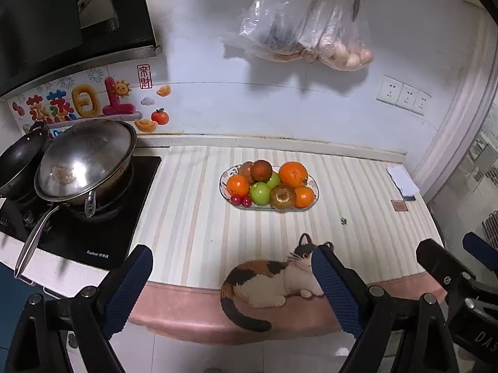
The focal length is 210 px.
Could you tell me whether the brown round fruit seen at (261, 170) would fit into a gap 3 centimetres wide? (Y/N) N
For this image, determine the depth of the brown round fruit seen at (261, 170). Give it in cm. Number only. 52.4
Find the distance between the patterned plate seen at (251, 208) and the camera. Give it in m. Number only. 0.558
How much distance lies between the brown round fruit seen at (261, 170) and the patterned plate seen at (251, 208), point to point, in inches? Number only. 4.1
